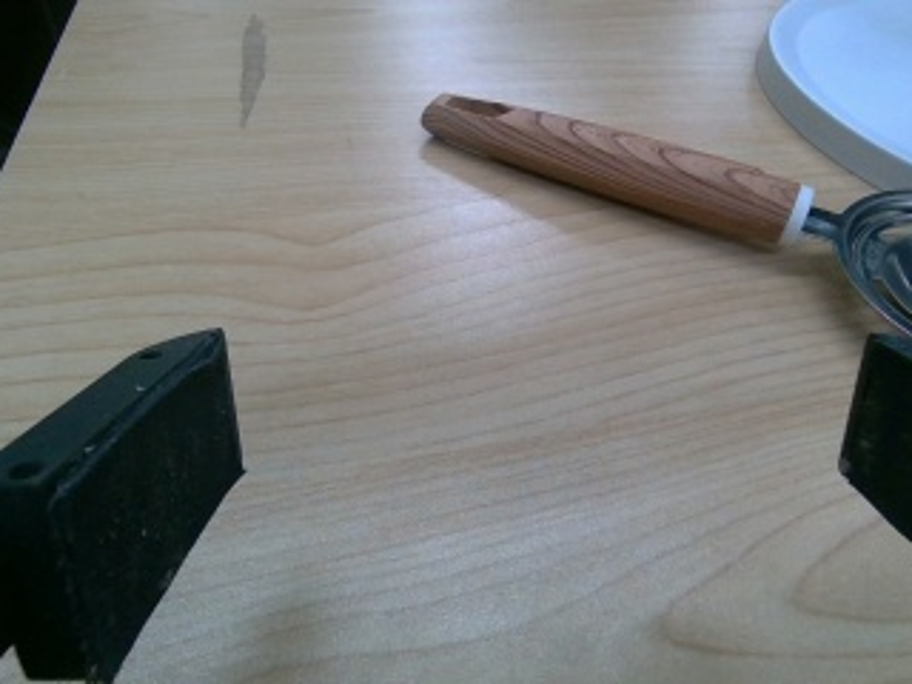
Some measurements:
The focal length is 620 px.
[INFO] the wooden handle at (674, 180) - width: 19 mm
